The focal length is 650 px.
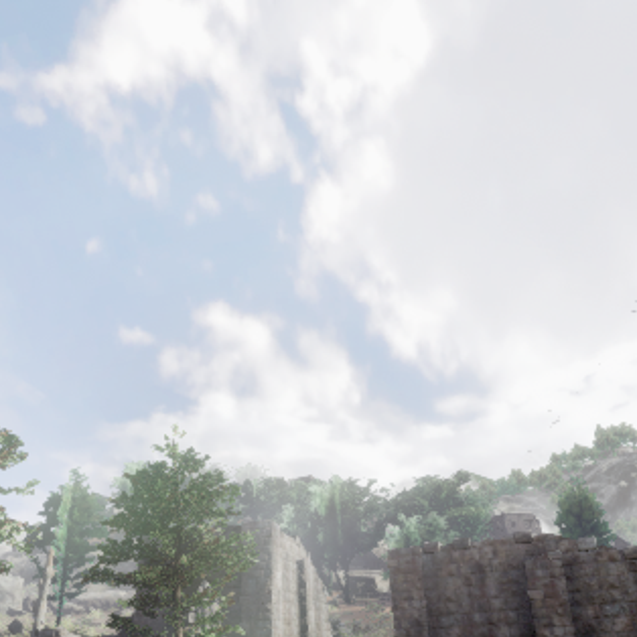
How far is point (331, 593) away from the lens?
70.2 meters

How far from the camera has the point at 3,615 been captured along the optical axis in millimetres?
52223

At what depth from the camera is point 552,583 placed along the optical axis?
22.0 metres

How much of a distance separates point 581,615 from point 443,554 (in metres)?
5.22

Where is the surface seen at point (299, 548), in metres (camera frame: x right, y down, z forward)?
(-0.97, 11.62, 30.33)

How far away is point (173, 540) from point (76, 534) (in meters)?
27.0

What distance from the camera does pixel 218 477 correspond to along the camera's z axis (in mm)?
18119

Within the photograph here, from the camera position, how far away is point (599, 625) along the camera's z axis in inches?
835

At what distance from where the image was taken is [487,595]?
22.8 meters

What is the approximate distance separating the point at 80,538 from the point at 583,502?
117 ft

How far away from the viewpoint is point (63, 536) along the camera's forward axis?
125 feet

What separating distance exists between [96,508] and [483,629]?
26.9 metres

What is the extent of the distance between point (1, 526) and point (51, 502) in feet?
68.3

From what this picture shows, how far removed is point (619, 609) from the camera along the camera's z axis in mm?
21262

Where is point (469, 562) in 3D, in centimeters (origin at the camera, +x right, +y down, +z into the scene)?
(574, 953, 2351)

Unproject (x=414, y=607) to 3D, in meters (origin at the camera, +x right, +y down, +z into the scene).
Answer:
(3.64, 11.15, 23.05)

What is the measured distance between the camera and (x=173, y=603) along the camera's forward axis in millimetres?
16377
